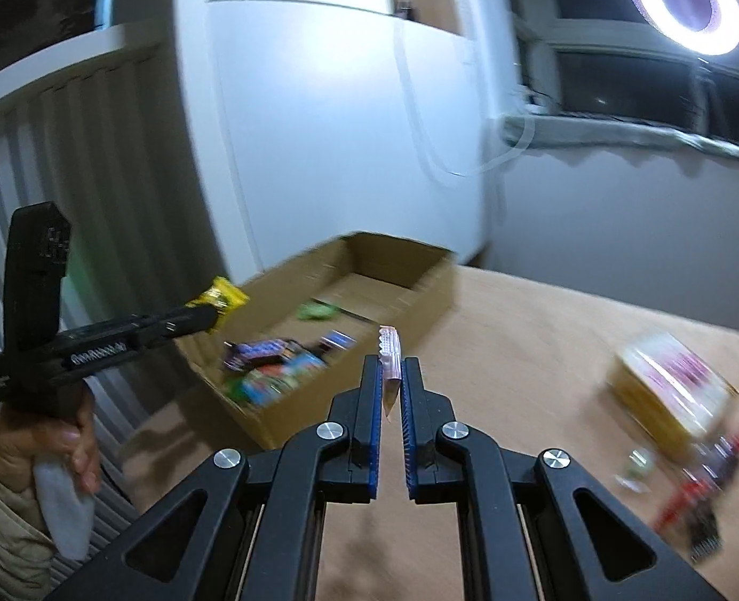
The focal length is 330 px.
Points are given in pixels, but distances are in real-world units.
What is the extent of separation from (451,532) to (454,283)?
244 mm

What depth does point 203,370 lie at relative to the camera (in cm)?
31.0

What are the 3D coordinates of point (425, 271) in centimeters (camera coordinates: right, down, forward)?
(6.3, -3.3, 36.6)

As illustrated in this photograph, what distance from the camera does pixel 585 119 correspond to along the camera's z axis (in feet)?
1.687

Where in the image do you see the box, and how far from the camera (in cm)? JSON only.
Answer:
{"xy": [406, 260], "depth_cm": 38.0}

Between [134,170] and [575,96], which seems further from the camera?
[575,96]

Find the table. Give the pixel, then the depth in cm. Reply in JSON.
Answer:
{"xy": [545, 330], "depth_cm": 29.0}

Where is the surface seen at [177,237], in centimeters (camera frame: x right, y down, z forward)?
(-25.9, -8.1, 38.2)

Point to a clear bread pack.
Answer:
(673, 389)

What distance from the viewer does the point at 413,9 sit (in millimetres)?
567

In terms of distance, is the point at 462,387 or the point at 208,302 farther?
the point at 462,387

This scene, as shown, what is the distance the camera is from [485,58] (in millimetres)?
600

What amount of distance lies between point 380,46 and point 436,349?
17.35 inches

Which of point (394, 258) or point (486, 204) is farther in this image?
point (486, 204)

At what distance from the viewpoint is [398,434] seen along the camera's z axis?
0.226 m

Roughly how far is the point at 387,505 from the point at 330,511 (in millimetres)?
37

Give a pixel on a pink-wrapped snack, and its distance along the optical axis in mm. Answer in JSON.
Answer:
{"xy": [390, 351], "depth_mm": 122}

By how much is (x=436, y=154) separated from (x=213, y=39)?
0.437 m

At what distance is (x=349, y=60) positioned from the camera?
36.2 centimetres

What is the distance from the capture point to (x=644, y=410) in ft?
0.540

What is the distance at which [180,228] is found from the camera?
0.380 metres
